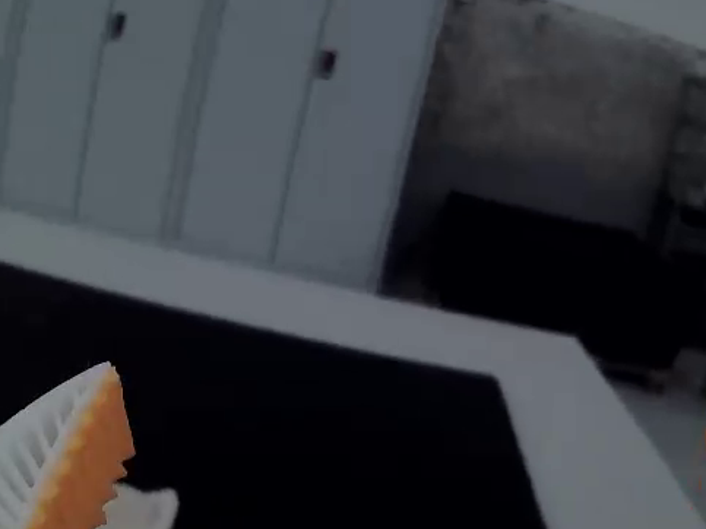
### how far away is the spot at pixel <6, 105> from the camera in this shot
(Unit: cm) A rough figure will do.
346

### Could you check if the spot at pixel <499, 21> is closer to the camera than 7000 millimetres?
yes

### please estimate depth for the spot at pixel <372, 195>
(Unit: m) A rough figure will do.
3.52

